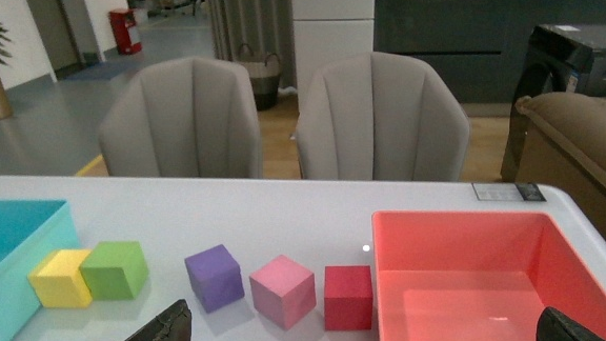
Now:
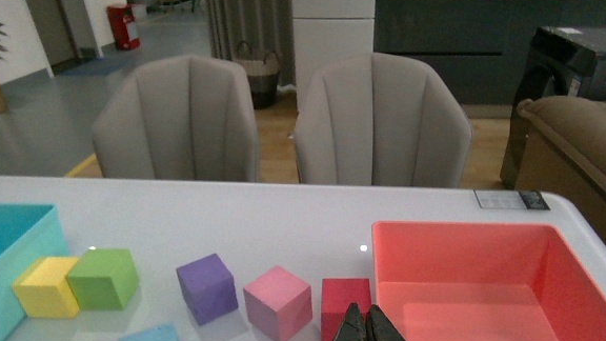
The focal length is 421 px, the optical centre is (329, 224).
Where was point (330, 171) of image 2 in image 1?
[332, 168]
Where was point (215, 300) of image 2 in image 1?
[222, 288]
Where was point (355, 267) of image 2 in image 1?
[356, 256]
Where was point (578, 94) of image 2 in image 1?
[575, 90]
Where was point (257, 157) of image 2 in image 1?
[260, 155]
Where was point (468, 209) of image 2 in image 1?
[466, 201]
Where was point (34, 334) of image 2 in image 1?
[49, 322]
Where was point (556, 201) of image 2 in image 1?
[552, 193]
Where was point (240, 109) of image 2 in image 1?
[243, 109]
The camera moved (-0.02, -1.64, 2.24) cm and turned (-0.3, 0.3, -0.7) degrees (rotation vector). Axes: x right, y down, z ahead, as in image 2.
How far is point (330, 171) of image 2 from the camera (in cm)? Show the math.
In image 1: (332, 168)
Lens distortion: small
Corrected for the turn = (332, 168) rotated by (0.3, -0.3, 0.7) degrees = (330, 166)
Shift in y = 166 − 171 = -5 px, too small to triangulate
Estimated depth ≈ 103.9 cm
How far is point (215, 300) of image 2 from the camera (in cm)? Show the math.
In image 1: (222, 288)
Lens distortion: small
Corrected for the turn = (222, 288) rotated by (0.3, -0.3, 0.7) degrees = (219, 285)
Shift in y = 285 − 300 = -15 px
Pixels from centre = 285 − 224 = 61 px
Depth = (focal length × move down − pixels from centre × move ahead) / shift = (421 × (-1.64) − 61 × 2.24) / (-15) = (-690.44 − 136.64) / (-15) = -827.08 / (-15) = 55.1 cm
